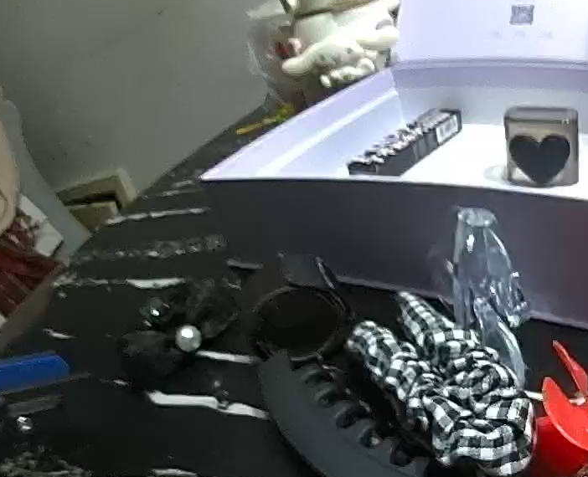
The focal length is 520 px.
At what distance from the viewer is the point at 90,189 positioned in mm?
1118

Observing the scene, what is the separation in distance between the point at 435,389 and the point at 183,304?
15.7cm

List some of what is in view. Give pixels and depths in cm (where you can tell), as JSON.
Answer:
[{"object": "clear plastic clip", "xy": [486, 276]}, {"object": "open white box", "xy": [410, 217], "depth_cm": 21.1}, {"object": "pearl", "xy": [188, 333], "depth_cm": 23.2}, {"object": "long black comb clip", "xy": [377, 469], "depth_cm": 13.7}, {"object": "dark printed bar", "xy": [406, 142], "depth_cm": 34.6}, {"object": "black-and-white checked scrunchie", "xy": [452, 385], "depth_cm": 13.4}]

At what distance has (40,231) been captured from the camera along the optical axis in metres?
0.947

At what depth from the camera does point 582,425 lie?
10.9cm

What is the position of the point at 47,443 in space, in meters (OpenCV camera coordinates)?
(-0.130, 0.092, 0.226)

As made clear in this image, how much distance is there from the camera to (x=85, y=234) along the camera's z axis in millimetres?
1024

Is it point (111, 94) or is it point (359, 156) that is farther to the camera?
point (111, 94)

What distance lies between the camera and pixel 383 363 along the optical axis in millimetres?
158

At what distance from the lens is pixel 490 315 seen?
0.541ft

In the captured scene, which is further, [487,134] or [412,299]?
[487,134]

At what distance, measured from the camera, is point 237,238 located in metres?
0.294

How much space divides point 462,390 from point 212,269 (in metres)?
0.211

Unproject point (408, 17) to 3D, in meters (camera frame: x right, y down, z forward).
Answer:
(0.087, -0.197, 0.417)

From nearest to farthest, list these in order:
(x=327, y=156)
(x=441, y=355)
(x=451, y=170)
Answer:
(x=441, y=355) < (x=451, y=170) < (x=327, y=156)

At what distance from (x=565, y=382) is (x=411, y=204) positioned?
9.3cm

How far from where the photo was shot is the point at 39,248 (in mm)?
932

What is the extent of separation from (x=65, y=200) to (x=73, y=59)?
0.363m
